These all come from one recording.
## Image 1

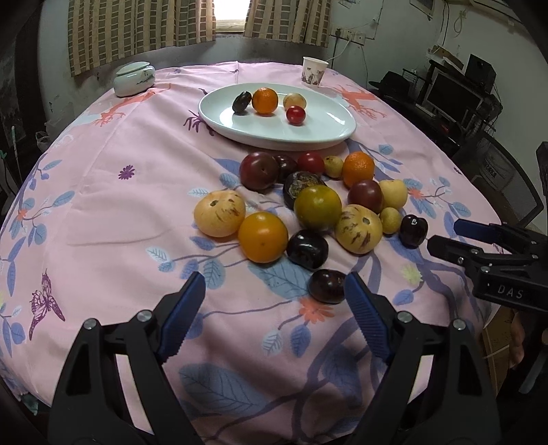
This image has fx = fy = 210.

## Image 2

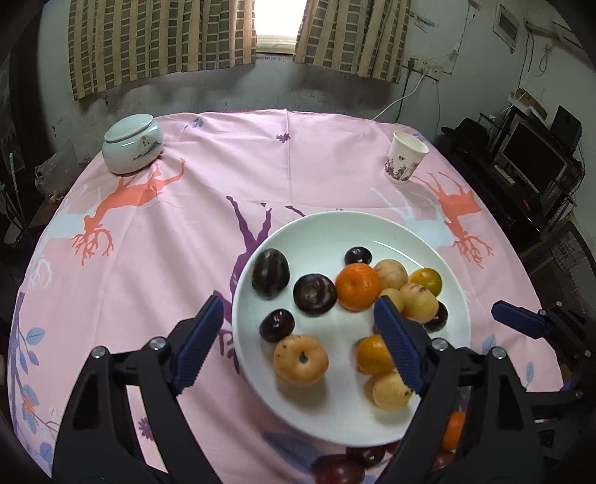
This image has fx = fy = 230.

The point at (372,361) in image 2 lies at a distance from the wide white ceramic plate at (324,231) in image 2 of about 15.5 cm.
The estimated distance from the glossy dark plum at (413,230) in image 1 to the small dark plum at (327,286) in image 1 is 11.8 cm.
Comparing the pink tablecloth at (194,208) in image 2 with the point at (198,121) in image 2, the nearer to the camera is the pink tablecloth at (194,208) in image 2.
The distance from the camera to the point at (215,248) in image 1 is 16.8 cm.
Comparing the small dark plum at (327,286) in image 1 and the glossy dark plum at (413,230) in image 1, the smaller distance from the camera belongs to the small dark plum.
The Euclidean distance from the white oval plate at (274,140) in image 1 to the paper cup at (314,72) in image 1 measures 40.3 cm.
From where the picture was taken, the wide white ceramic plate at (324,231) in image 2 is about 26.8 cm away.
